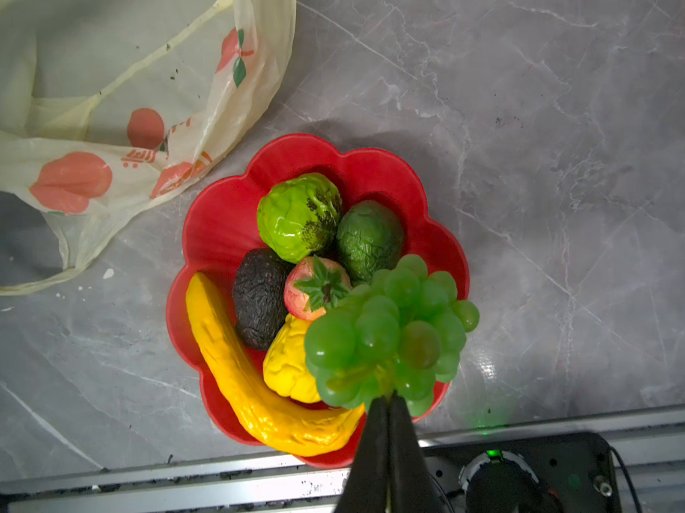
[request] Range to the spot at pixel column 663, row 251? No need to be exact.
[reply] 22 cm
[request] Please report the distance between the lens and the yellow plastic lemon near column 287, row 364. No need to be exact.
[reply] 23 cm
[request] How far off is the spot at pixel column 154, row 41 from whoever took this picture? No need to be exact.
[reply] 34 cm
